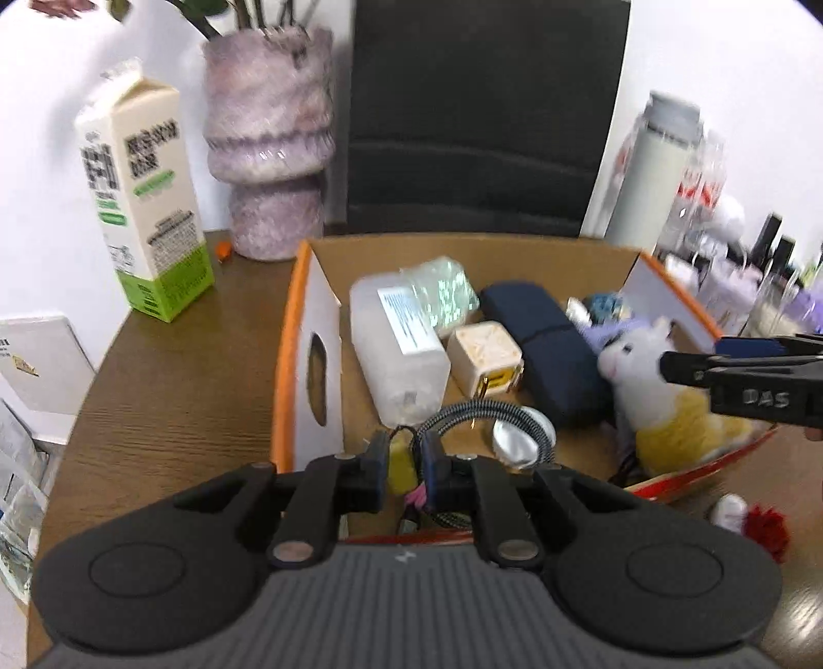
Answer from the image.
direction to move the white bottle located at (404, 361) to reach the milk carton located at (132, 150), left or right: left
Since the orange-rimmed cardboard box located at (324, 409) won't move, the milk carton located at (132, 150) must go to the right in the image to meet it.
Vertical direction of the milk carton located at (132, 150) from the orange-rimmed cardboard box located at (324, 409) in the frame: up
